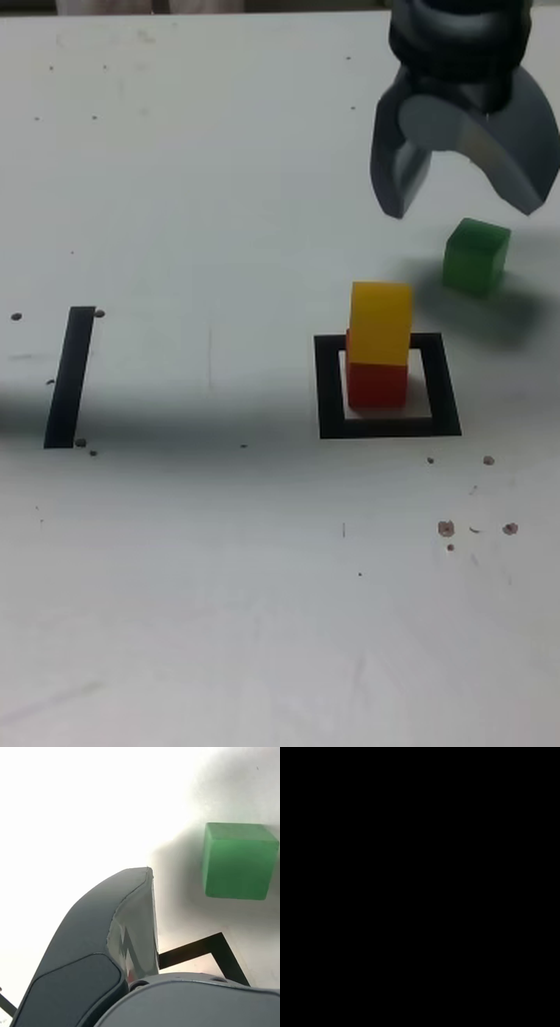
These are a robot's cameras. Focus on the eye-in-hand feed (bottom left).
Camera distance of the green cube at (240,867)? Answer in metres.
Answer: Somewhere near 0.157 metres.
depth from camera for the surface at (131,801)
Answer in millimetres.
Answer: Looks like 191 millimetres.
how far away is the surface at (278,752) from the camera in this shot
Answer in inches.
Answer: It's about 6.4 inches away.
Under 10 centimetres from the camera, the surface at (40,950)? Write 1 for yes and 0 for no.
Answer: 0
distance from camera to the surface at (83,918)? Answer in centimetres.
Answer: The camera is 8.9 centimetres from the surface at (83,918).
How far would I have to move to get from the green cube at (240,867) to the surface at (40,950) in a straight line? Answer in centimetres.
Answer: roughly 21.4 centimetres
